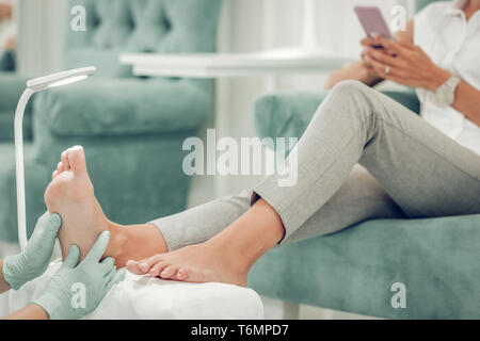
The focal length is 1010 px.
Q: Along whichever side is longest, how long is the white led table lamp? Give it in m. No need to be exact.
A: 0.3 m
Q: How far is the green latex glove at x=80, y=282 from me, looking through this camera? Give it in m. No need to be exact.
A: 1.9 m
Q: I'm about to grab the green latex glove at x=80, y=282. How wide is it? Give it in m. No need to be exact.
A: 0.1 m
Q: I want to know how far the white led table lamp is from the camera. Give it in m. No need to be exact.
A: 2.0 m
